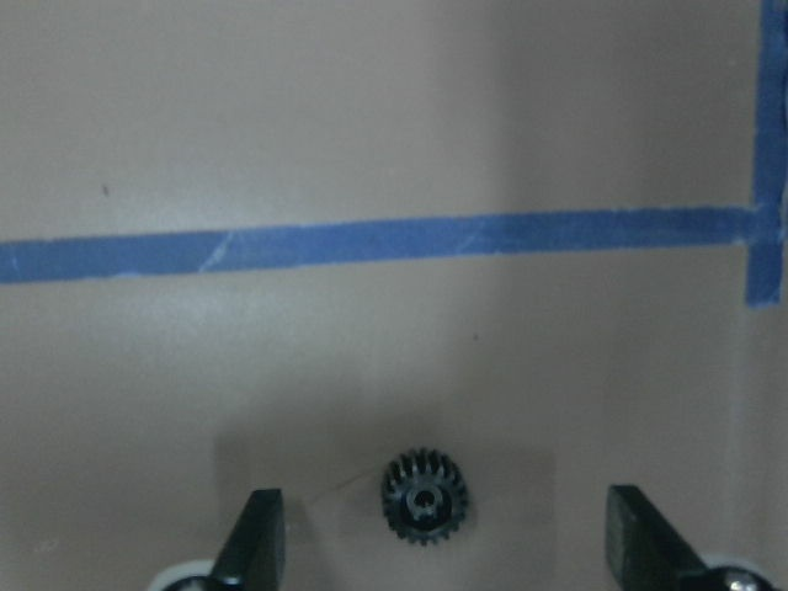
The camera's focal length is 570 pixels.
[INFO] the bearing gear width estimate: 0.022 m
